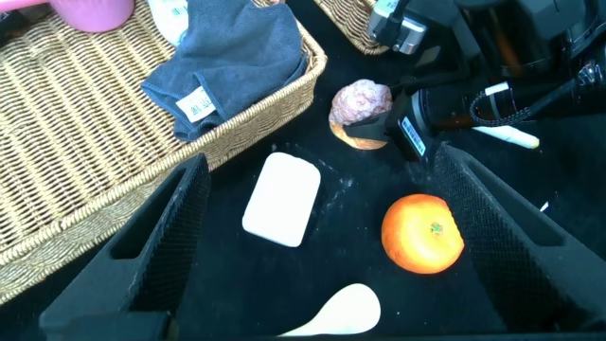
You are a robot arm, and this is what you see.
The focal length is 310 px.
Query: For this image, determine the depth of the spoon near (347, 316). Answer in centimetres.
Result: ~27.7 centimetres
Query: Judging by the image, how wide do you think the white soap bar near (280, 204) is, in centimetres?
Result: ~5.9 centimetres
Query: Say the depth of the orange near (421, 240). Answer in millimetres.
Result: ~269 millimetres
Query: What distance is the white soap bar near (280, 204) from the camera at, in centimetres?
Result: ~29.3 centimetres
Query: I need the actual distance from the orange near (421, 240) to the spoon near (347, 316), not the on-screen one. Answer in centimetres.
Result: ~9.6 centimetres
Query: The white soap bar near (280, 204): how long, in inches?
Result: ~3.3 inches
